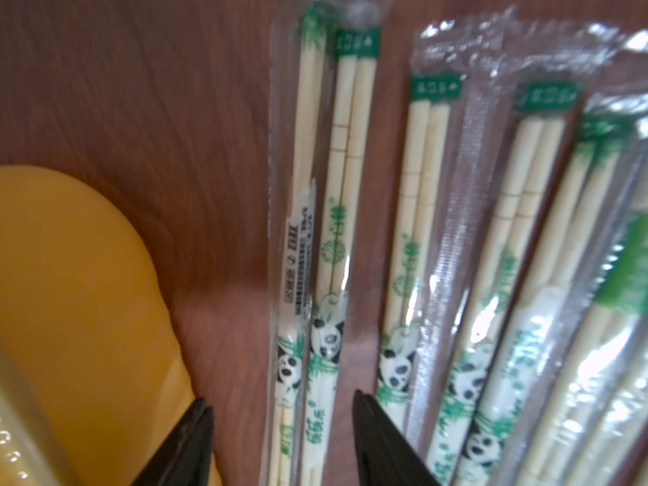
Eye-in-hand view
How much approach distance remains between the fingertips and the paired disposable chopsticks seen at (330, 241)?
In the pointing direction, the distance still to close between the jaws and the paired disposable chopsticks seen at (330, 241) is 2.5 cm.
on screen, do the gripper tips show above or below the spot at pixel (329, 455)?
The gripper tips appear above the spot at pixel (329, 455) in the image.
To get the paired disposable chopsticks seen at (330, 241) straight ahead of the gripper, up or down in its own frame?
In the tool frame, pointing straight at the paired disposable chopsticks seen at (330, 241) requires the gripper to move up.
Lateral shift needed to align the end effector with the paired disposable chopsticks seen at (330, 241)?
The off-center distance of the paired disposable chopsticks seen at (330, 241) from the gripper centerline is 1.4 cm to the right.
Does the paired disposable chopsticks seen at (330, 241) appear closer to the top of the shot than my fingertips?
Yes.
